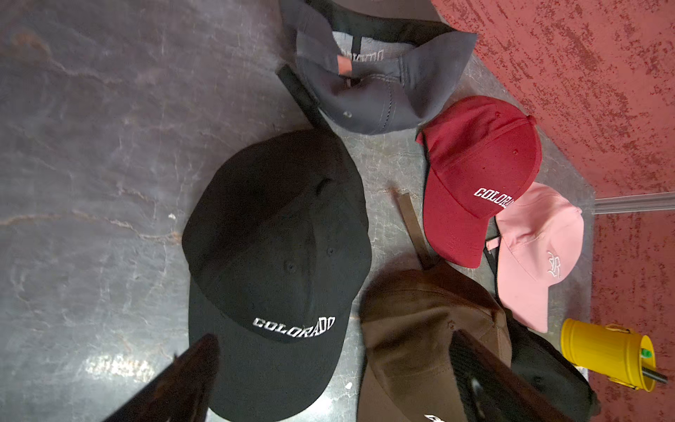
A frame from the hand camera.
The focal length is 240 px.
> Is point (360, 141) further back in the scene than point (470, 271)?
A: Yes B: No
B: No
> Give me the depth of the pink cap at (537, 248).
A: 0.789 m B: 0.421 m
B: 0.421 m
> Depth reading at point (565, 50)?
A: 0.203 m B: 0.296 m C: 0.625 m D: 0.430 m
D: 0.430 m
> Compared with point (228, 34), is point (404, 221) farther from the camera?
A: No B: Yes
B: Yes
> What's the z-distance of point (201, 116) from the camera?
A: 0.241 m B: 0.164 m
A: 0.241 m
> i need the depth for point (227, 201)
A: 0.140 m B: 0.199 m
B: 0.199 m
